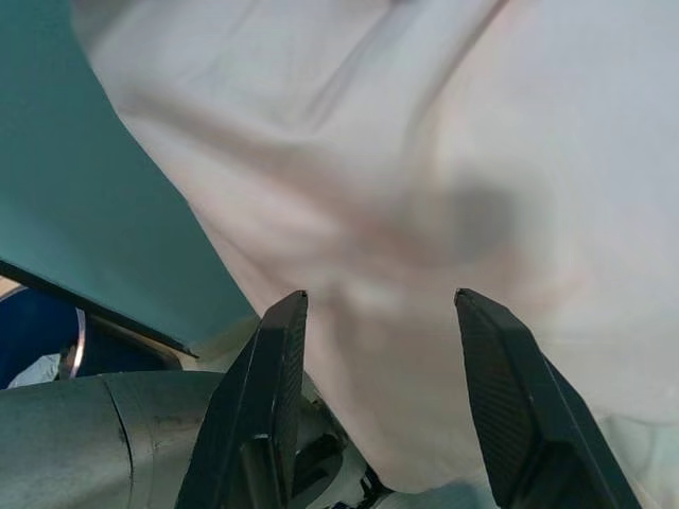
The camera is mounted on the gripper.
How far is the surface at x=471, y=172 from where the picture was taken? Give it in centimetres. The depth is 14cm.
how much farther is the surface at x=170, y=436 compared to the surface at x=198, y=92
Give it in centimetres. It's 10cm farther away.
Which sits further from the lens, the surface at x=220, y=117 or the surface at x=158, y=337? The surface at x=158, y=337, I'd say.
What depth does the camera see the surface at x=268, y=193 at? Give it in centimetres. I'd estimate 15cm.
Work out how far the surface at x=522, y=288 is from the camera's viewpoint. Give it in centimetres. It's roughly 14cm from the lens.
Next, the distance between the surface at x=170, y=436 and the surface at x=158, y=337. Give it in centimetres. It comes to 74cm.
